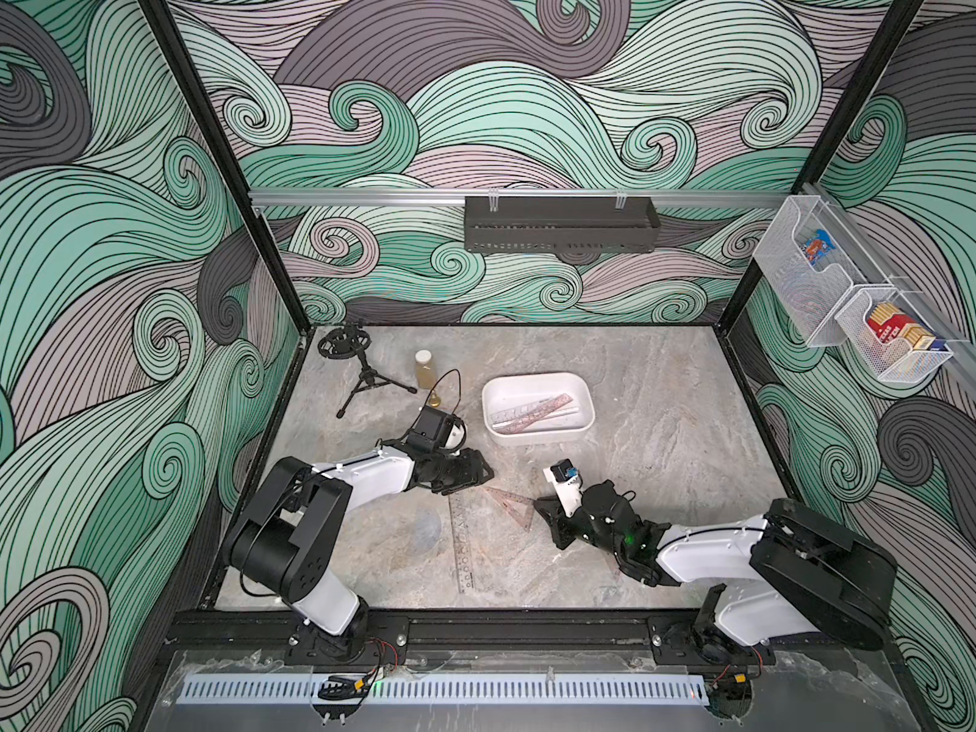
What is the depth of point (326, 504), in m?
0.468
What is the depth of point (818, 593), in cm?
43.0
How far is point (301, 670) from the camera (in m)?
0.724
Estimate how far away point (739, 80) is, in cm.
82.3
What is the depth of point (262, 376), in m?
1.070
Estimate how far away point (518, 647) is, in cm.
74.9
